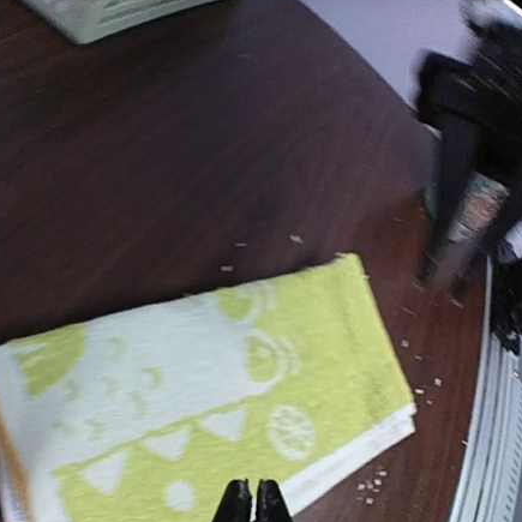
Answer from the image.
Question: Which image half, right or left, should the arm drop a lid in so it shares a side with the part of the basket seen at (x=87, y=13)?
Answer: left

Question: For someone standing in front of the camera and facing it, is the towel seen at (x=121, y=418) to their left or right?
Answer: right

